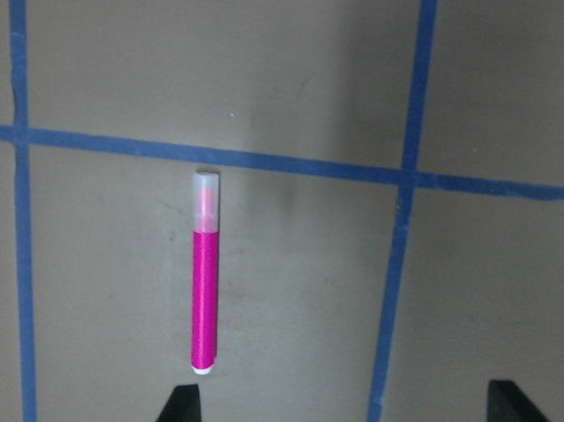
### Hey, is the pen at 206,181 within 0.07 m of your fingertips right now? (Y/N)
N

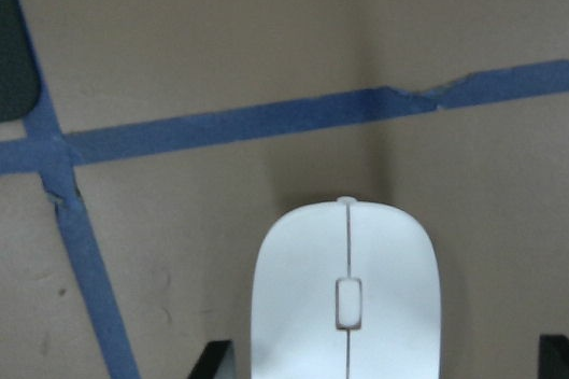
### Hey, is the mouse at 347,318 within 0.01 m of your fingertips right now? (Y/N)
N

